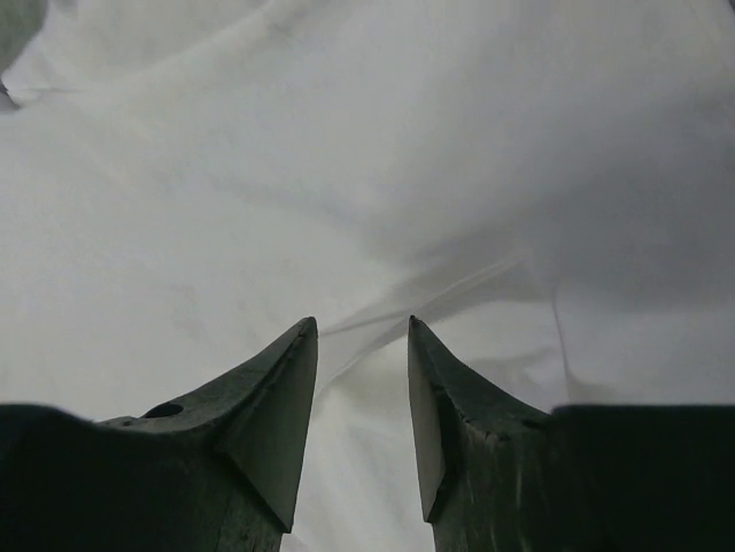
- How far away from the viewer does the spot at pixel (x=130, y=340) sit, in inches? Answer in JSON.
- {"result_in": 10.1}
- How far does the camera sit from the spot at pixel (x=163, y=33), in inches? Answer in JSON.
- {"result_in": 7.1}
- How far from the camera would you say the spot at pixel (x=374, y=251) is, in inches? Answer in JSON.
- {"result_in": 7.1}
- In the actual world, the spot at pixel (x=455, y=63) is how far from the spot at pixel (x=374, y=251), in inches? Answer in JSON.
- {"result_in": 2.9}
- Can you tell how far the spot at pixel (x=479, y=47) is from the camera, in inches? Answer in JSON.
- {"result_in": 5.6}
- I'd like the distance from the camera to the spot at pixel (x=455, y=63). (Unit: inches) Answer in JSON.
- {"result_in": 5.7}
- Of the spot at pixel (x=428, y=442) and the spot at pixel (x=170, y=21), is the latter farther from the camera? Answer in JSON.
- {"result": true}
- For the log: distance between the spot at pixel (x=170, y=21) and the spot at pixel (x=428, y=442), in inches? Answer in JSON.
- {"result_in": 7.3}
